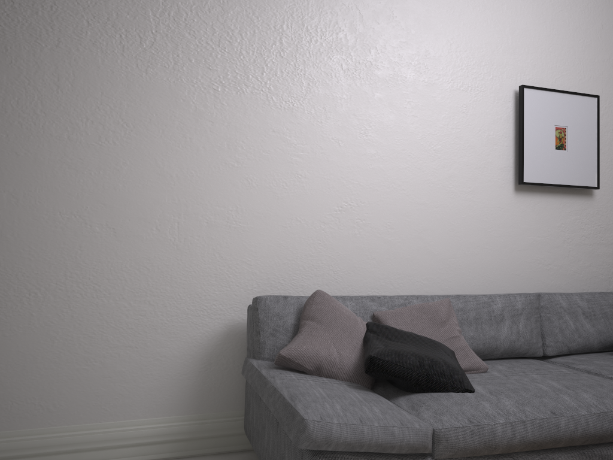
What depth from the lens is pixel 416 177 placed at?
289 cm

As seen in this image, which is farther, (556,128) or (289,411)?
(556,128)

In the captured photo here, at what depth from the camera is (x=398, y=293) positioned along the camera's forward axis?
2.83 metres

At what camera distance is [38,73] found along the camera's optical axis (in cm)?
230

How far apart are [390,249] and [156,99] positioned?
1.38 metres

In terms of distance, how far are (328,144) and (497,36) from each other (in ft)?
4.08

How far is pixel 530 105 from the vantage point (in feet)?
10.1

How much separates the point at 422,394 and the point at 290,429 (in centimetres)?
56

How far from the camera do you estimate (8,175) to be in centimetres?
225

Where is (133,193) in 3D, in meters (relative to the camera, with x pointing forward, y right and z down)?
(2.41, -0.88, -0.17)

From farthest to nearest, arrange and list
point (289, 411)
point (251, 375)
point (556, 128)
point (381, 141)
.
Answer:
1. point (556, 128)
2. point (381, 141)
3. point (251, 375)
4. point (289, 411)

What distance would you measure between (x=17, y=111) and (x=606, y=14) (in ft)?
11.1

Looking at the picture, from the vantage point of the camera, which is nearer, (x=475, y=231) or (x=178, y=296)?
(x=178, y=296)

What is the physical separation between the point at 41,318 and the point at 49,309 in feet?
0.17

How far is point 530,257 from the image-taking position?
10.2ft

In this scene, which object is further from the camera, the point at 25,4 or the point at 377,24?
the point at 377,24

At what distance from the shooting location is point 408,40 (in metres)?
2.89

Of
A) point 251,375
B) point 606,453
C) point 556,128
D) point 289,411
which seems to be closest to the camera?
point 289,411

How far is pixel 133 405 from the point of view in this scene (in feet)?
7.84

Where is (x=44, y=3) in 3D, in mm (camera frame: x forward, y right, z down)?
(2311, -1234, -990)

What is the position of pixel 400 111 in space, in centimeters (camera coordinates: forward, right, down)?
(287, 39, -64)

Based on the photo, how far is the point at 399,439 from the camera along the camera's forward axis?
5.03ft

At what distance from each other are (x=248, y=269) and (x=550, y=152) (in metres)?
1.89
